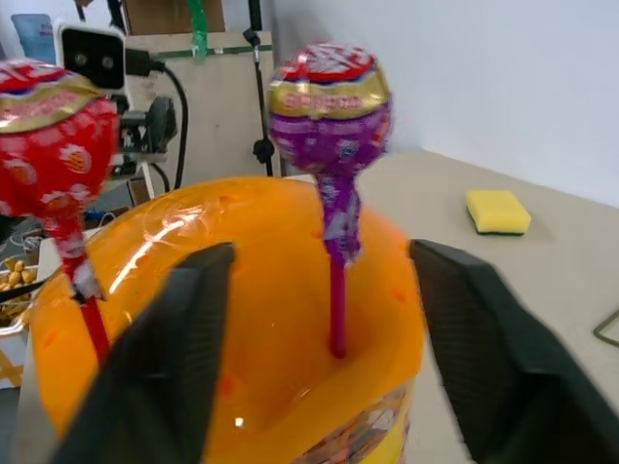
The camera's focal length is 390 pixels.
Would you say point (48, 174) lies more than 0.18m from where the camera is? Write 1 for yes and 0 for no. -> 0
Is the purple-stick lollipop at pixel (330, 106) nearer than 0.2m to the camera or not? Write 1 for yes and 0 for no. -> 1
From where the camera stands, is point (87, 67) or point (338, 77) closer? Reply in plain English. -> Point (338, 77) is closer.
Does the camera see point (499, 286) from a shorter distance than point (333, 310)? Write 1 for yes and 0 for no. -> 1
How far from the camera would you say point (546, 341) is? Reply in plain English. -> I'd say 0.063m.
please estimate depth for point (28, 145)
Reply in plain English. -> That's 0.098m.
